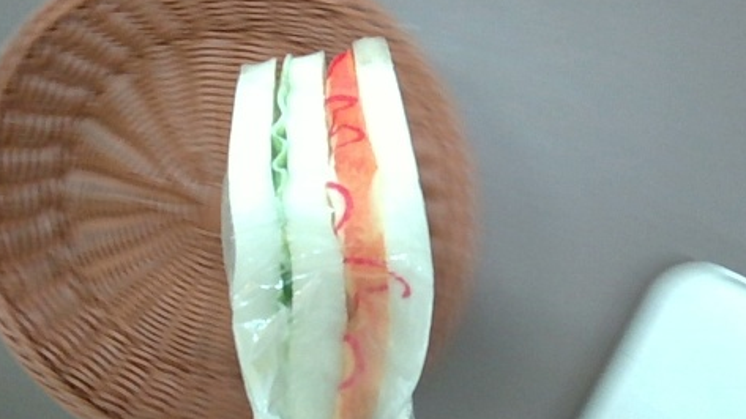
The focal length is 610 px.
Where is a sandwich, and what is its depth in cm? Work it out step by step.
Location: (328, 278)
Opposite edges: (234, 330), (432, 310)
Size in pixels = √((432 - 234)² + (330 - 310)²) = 199 px
True size ≈ 4.8 cm
Distance = focal length · true size / size in pixels = 610 · 4.8 / 199 = 14.7 cm
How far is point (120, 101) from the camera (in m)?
0.38
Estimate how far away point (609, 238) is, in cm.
38.0
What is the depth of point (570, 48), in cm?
36.7
